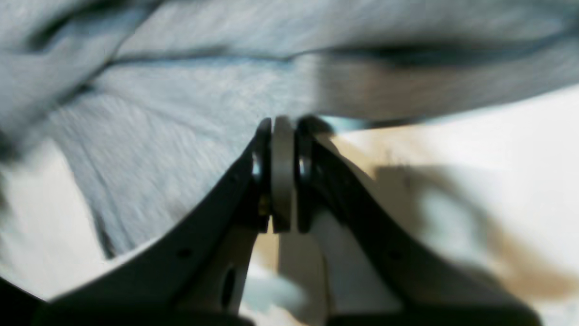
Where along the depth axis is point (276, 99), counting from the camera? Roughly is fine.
120 millimeters

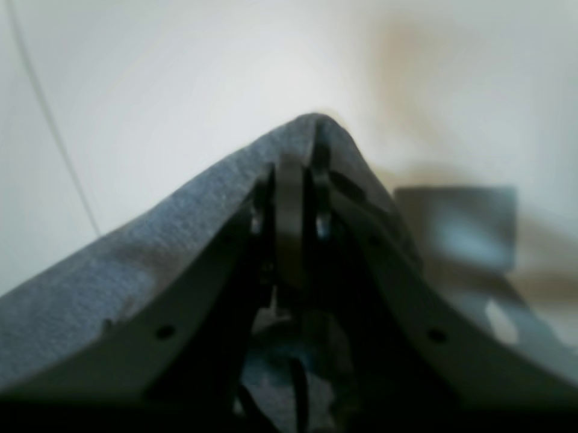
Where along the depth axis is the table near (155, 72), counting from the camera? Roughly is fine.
151 millimeters

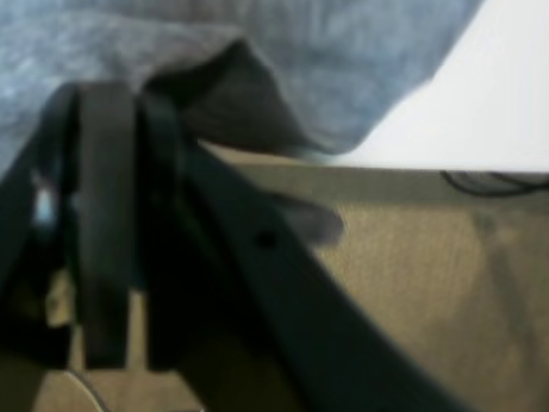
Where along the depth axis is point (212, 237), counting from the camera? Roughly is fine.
85 millimeters

